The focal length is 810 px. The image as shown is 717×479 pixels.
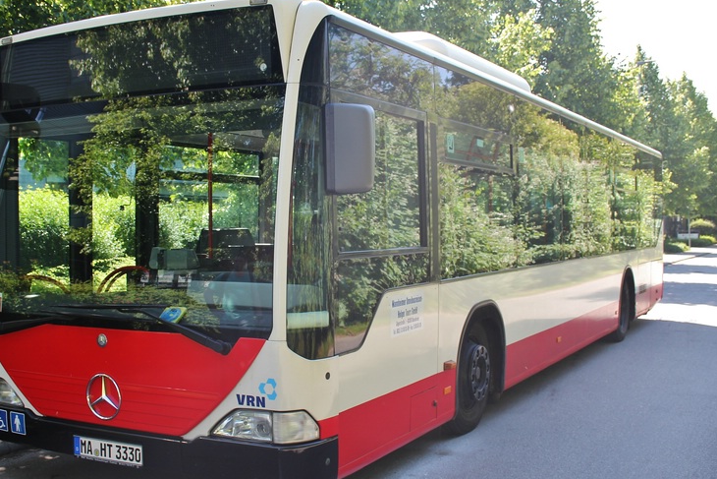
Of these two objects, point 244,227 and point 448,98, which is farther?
point 448,98

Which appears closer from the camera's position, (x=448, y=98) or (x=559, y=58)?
(x=448, y=98)

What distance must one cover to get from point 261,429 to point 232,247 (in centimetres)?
96

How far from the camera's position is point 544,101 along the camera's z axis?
841cm

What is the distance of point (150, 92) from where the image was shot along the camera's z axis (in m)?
4.47

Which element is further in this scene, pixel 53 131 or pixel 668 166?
pixel 668 166

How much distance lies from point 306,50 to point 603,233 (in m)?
6.98

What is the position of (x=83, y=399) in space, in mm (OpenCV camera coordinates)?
(-1579, 922, 4565)

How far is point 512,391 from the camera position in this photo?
842cm

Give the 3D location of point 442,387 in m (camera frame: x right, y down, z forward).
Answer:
(0.60, 1.05, 5.81)

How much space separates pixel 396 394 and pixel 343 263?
1.09 m

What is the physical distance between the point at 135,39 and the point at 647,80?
44.3 metres

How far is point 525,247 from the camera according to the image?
750 cm

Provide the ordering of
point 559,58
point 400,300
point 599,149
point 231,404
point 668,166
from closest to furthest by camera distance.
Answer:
point 231,404, point 400,300, point 599,149, point 559,58, point 668,166

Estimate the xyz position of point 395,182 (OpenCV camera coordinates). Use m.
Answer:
(0.23, -0.36, 5.10)

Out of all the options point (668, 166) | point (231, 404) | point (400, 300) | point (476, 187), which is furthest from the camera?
point (668, 166)

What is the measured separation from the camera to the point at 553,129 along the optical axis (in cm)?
839

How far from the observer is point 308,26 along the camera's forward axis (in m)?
4.30

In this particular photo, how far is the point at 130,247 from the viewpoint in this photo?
454 cm

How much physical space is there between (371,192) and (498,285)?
239 centimetres

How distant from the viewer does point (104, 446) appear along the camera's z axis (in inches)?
176

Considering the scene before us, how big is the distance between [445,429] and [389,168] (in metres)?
2.45

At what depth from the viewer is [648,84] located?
4436 centimetres
